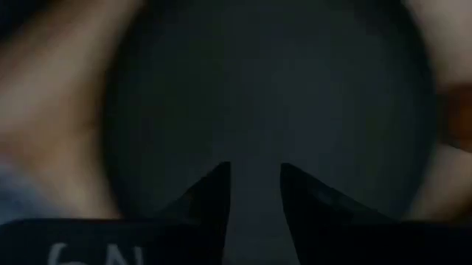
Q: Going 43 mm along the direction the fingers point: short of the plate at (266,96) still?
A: Yes
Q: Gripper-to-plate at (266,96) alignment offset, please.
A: Right: 12 mm, up: 21 mm
